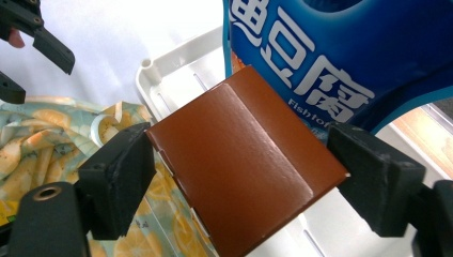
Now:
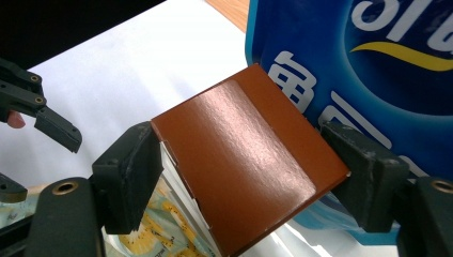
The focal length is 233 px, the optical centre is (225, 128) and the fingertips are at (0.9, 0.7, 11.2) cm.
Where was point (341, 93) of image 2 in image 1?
[285, 7]
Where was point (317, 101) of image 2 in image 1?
[269, 18]
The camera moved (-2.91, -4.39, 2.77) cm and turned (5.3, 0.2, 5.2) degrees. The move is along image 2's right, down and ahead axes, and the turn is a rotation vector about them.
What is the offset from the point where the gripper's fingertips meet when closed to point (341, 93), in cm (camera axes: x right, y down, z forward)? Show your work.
In image 1: (285, 7)
Lens distortion: small
With the camera's turn undone = (285, 7) rotated by (-5.3, -0.2, -5.2) degrees = (272, 29)
Parallax in x = 272 - 341 = -69 px
Pixels from centre = 272 - 225 = 47 px
Depth = (focal length * move right - pixels from centre * move ahead) / parallax = (233 * (-2.91) - 47 * 2.77) / (-69) = (-678.03 - 130.19) / (-69) = -808.22 / (-69) = 11.7 cm
Right of the camera = (x - centre x) * depth / focal length = (341 - 225) * 11.7 / 233 = 5.8 cm
Down from the camera = (y - centre y) * depth / focal length = (93 - 128) * 11.7 / 233 = -1.8 cm
From the fingertips = (right, down, depth) - fingertips = (5.8, -1.8, 11.7) - (0.9, 0.7, 11.2) = (4.9, -2.5, 0.5) cm
Between the fingers? no
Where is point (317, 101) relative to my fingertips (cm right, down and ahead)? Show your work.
In image 1: (269, 18)
Lens distortion: small
With the camera's turn undone = (269, 18) rotated by (-5.3, -0.2, -5.2) degrees = (258, 40)
Parallax in y = 40 - 101 = -61 px
Pixels from centre = 40 - 128 = -88 px
Depth = (focal length * move down - pixels from centre * move ahead) / parallax = (233 * (-4.39) - (-88) * 2.77) / (-61) = (-1022.87 - (-243.76)) / (-61) = -779.11 / (-61) = 12.8 cm
Right of the camera = (x - centre x) * depth / focal length = (317 - 225) * 12.8 / 233 = 5.1 cm
Down from the camera = (y - centre y) * depth / focal length = (101 - 128) * 12.8 / 233 = -1.5 cm
From the fingertips = (right, down, depth) - fingertips = (5.1, -1.5, 12.8) - (0.9, 0.7, 11.2) = (4.2, -2.2, 1.6) cm
Between the fingers? no
